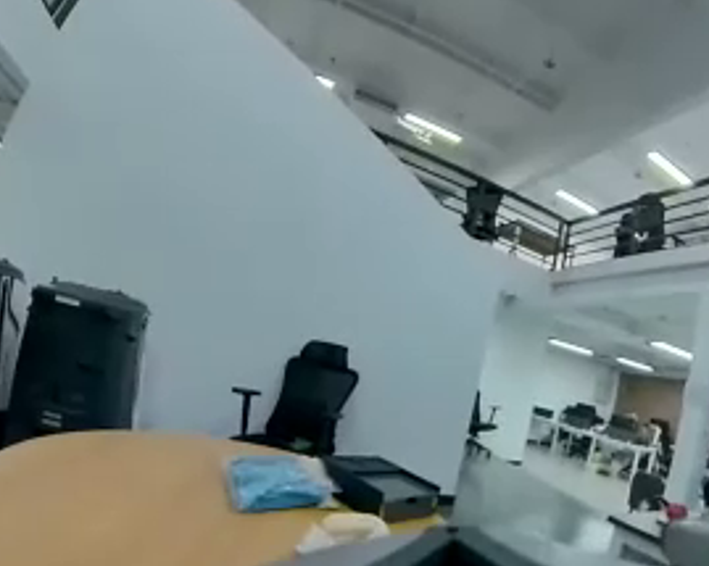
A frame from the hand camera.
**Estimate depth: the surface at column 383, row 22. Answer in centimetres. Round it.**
Approx. 538 cm.

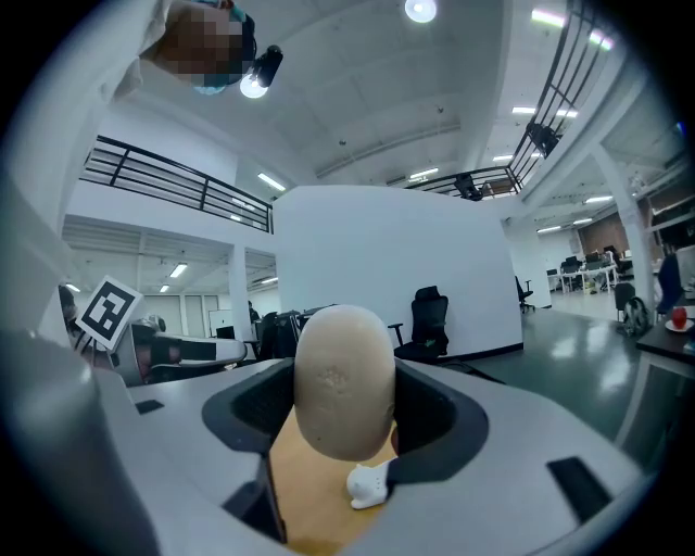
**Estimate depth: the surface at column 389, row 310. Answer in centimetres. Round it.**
Approx. 223 cm.

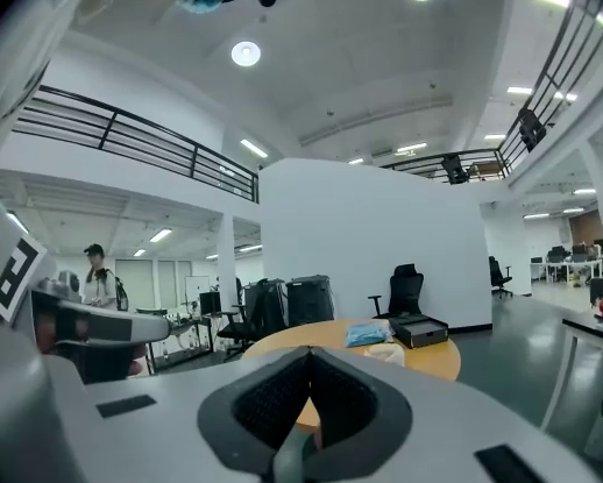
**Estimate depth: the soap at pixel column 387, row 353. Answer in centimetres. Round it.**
Approx. 48 cm.

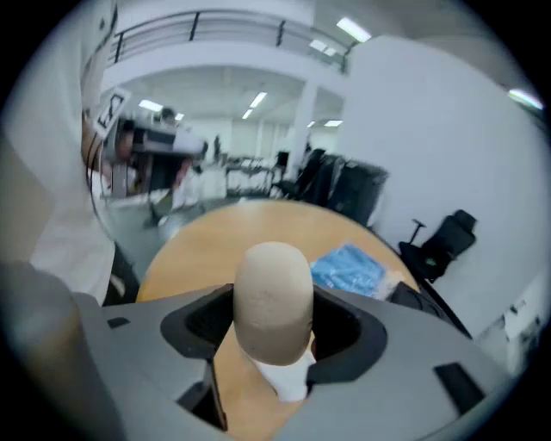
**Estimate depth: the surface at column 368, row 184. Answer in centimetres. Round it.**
Approx. 130 cm.

